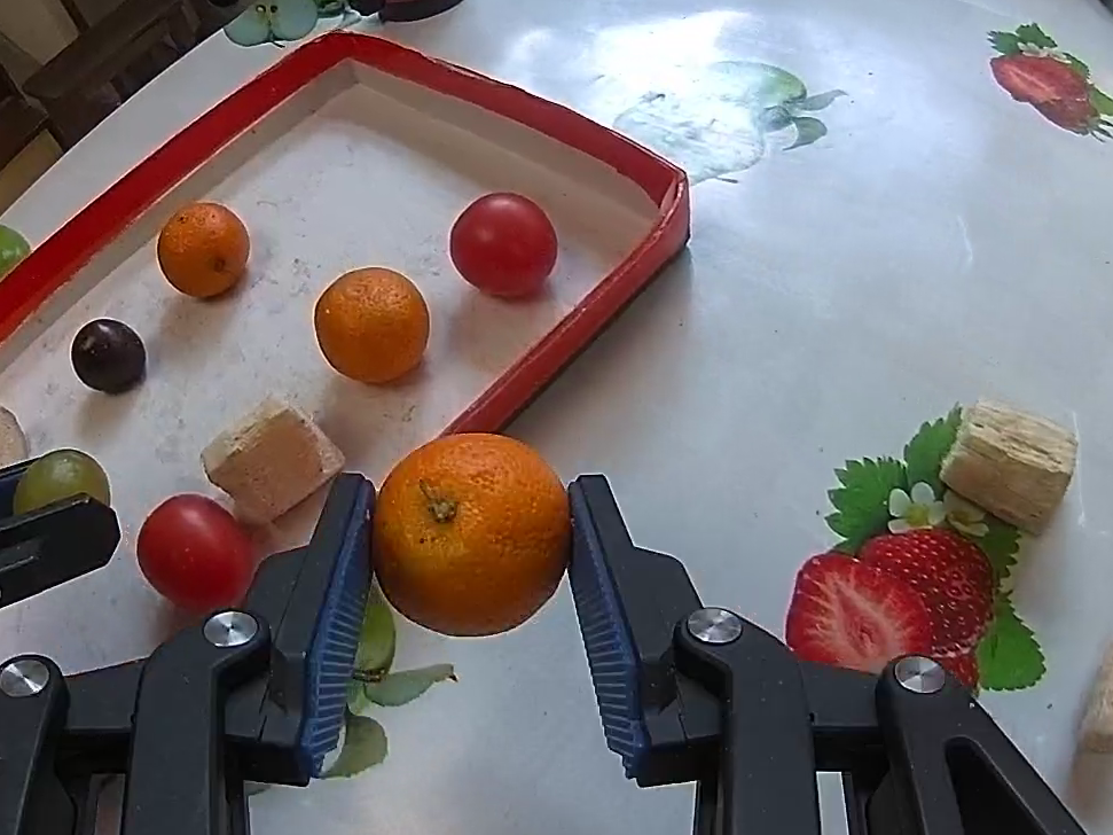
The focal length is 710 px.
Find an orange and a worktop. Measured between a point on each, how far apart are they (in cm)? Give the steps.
Orange: pixel (473, 533), depth ~ 10.4 cm
Worktop: pixel (849, 235), depth ~ 21.0 cm
Gap in the image plane ~ 14.0 cm
Depth gap = 21.0 - 10.4 = 10.6 cm
Distance = sqrt(gap in the image plane**2 + depth gap**2) = sqrt(14.0**2 + 10.6**2) = 17.6 cm
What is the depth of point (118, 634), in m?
0.18
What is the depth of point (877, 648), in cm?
13.5
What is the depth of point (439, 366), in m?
0.22
